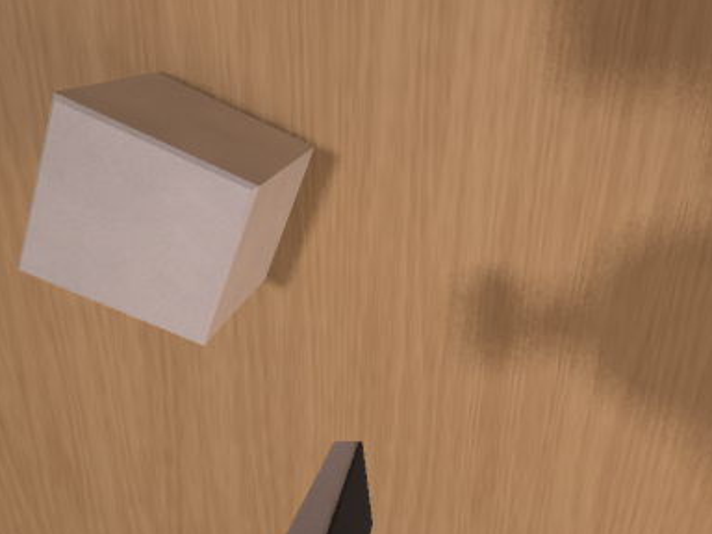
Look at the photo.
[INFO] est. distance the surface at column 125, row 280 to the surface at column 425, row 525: 6.1 inches
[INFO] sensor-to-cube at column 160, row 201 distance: 7.1 inches
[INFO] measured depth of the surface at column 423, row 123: 8.2 inches
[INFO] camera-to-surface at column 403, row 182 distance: 8.5 inches
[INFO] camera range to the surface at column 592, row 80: 7.5 inches
